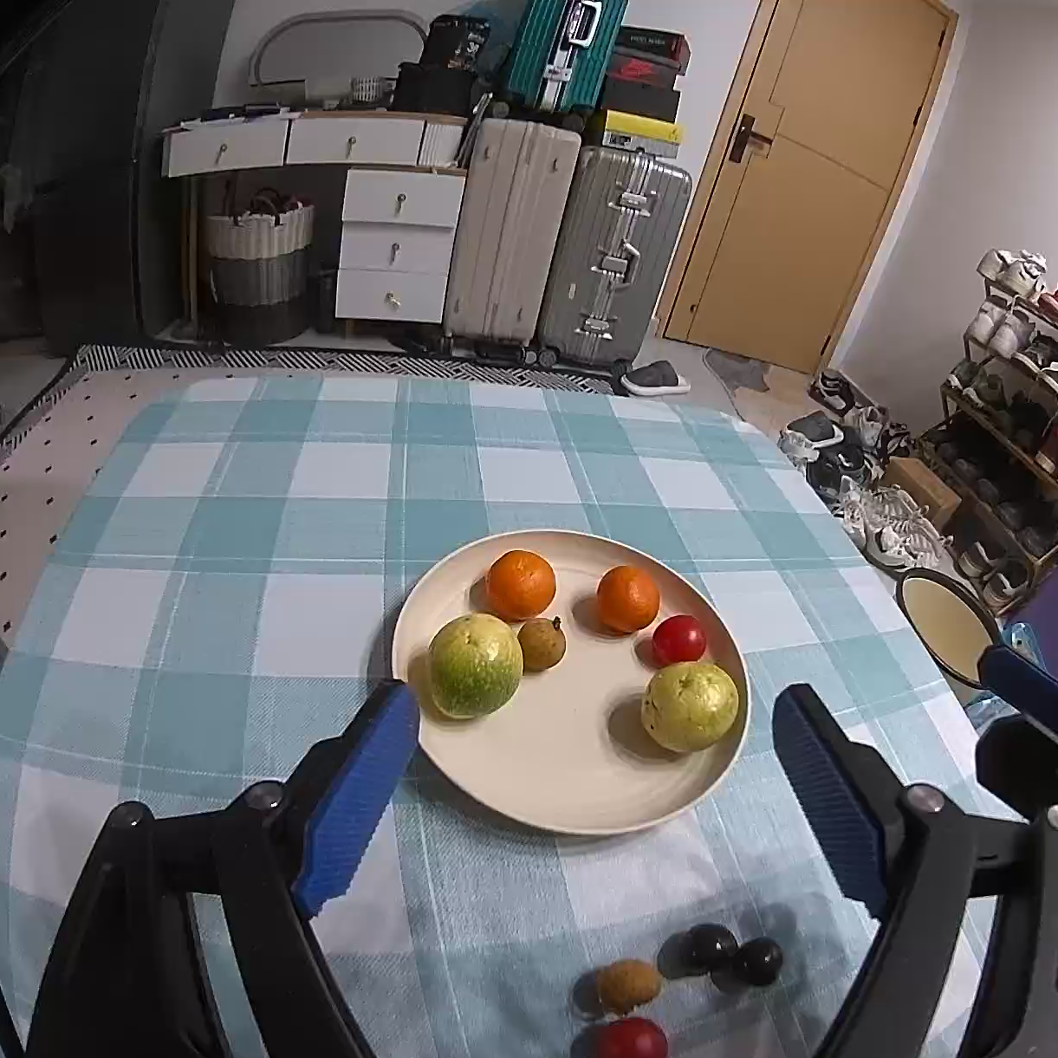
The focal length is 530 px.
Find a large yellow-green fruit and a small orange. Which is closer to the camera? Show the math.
Large yellow-green fruit: pixel (477, 655), depth ≈ 25.4 cm
Small orange: pixel (520, 584), depth ≈ 32.1 cm
Comparison: 25.4 < 32.1
Answer: large yellow-green fruit
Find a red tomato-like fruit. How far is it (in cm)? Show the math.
Pixel: (678, 639)
Endpoints: (652, 644), (705, 634)
Span in pixels = √((705 − 652)² + (644 − 634)²) = 54 px
True span ≈ 3.4 cm
Depth = focal length × true span / span in pixels = 530 × 3.4 / 54 = 33.4 cm
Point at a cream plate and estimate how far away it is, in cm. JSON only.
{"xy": [563, 760], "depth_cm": 27.6}
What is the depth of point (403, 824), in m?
0.23
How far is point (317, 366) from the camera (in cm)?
149.1
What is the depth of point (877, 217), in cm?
224.2
